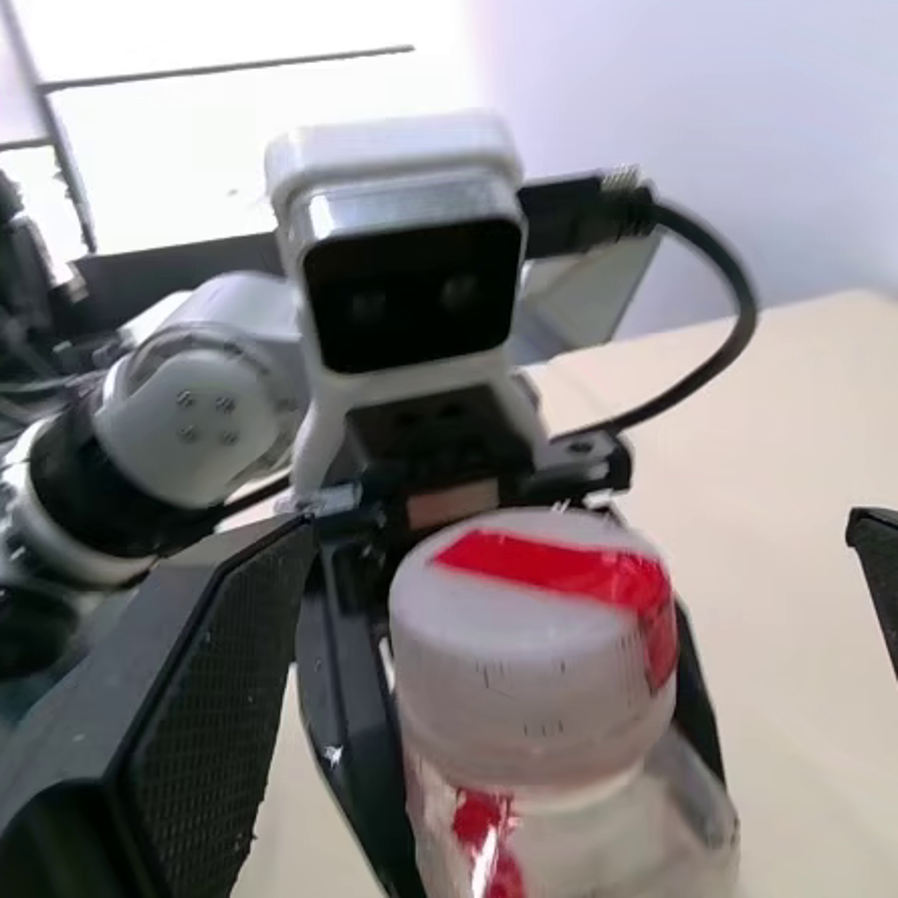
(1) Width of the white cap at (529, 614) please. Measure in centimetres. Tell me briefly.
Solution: The width across the white cap at (529, 614) works out to 3.5 centimetres.
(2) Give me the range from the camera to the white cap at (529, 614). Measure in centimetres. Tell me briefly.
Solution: Looking through the camera, the white cap at (529, 614) is about 9.5 centimetres away.
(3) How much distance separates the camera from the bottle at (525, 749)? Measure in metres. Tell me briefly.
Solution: Relative to the camera, the bottle at (525, 749) sits at a depth of 0.094 metres.
